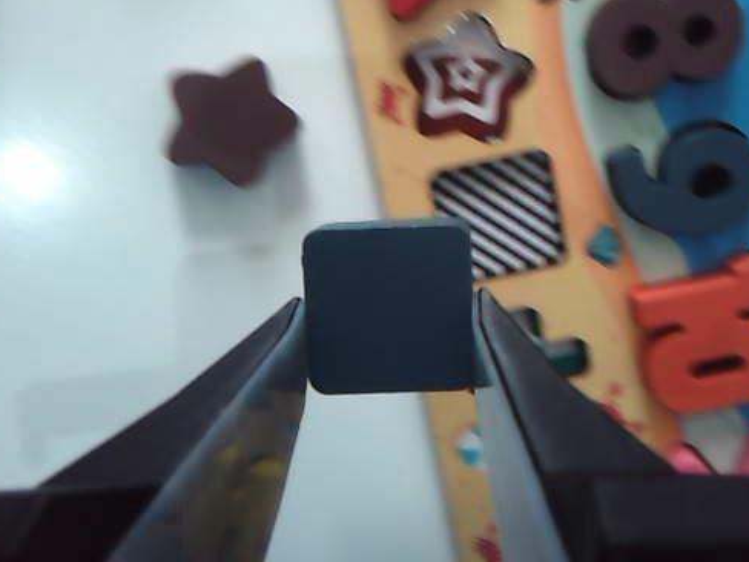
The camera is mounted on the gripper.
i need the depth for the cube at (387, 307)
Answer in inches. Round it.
about 5 in
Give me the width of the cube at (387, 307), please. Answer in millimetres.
about 32 mm
